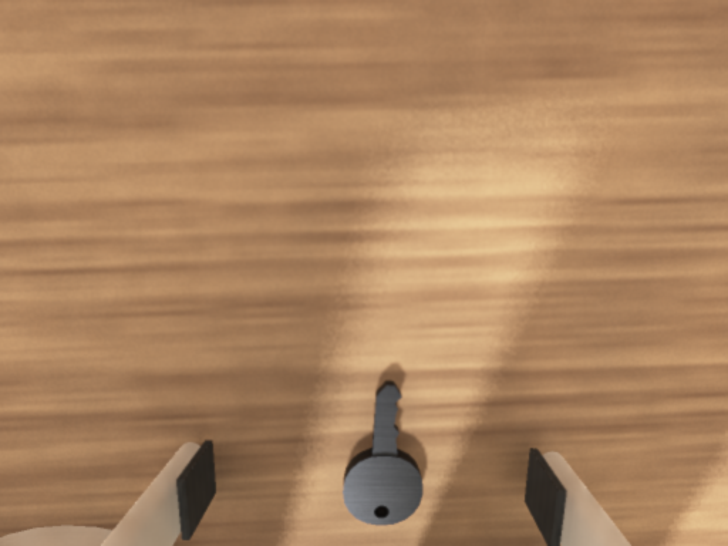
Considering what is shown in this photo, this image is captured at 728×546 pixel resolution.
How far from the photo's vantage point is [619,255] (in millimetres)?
83

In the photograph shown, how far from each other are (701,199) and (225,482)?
0.450 ft

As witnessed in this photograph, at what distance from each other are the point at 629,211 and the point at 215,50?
0.324ft

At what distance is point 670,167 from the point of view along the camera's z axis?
80 mm

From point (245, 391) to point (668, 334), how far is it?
0.108 metres

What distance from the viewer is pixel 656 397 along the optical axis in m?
0.091

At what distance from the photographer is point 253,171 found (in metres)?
0.077

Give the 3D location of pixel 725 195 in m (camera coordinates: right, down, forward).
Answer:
(0.085, -0.018, 0.081)

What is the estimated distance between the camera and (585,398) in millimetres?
90

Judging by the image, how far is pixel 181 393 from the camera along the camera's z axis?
0.087m

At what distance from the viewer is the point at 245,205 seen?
3.09 inches

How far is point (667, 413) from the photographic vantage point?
0.301 feet

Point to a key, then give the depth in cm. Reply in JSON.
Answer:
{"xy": [383, 469], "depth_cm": 8.8}

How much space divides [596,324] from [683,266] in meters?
0.024

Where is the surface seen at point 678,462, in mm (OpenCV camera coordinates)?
(86, 52, 95)
